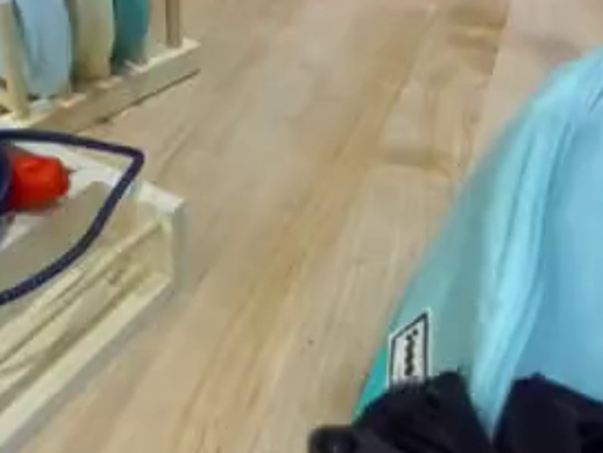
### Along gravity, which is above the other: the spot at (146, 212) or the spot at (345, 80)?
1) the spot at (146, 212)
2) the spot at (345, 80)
1) the spot at (146, 212)

